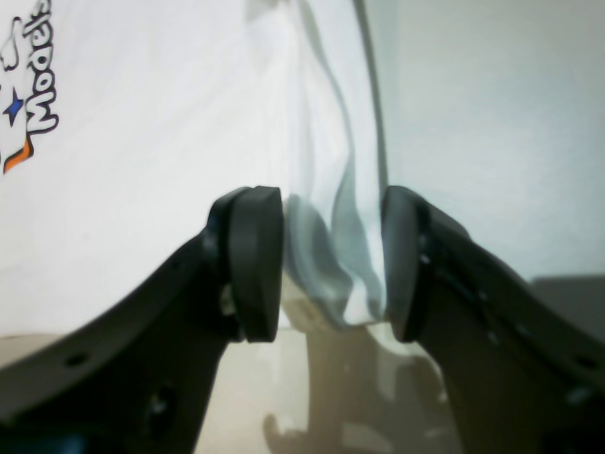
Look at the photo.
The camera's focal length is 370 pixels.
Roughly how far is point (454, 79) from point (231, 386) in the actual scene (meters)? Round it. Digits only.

0.15

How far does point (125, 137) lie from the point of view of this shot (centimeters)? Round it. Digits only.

19

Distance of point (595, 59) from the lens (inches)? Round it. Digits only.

3

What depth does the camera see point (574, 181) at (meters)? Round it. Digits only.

0.09

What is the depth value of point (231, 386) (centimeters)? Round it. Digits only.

16

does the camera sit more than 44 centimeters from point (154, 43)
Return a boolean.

false

